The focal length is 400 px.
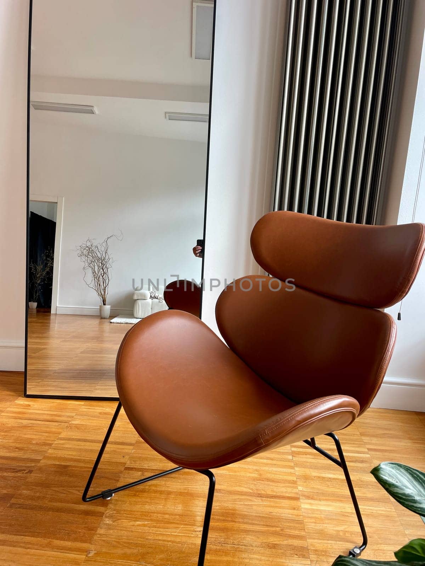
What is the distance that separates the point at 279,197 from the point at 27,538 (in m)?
1.77

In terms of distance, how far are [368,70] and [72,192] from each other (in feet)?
5.22

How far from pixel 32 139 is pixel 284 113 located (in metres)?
1.28

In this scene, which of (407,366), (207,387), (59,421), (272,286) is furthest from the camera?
(407,366)

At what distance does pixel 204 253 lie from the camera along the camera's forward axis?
2145mm

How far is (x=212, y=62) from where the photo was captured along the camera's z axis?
2.00 m

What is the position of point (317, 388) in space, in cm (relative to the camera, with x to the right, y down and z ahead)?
(32, 32, 122)

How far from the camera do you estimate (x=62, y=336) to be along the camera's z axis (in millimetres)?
2088

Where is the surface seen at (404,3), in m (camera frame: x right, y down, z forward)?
(0.93, -1.36, 1.94)

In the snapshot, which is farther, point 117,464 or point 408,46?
point 408,46

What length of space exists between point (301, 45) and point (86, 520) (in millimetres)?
2204

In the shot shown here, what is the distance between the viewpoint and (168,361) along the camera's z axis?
1.25m

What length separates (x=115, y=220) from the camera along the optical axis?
6.65 ft

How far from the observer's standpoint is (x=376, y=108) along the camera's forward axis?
78.0 inches

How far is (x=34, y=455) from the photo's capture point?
1.52m

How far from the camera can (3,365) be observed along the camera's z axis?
91.7 inches

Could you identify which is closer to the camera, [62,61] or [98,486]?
[98,486]

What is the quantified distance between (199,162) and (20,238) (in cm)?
107

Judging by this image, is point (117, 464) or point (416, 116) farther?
point (416, 116)

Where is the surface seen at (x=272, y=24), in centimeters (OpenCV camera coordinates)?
(31, -133, 204)

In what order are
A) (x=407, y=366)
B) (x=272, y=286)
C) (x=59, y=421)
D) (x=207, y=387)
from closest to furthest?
(x=207, y=387) < (x=272, y=286) < (x=59, y=421) < (x=407, y=366)

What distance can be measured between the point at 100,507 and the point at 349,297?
1016 millimetres

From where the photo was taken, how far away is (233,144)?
212 centimetres
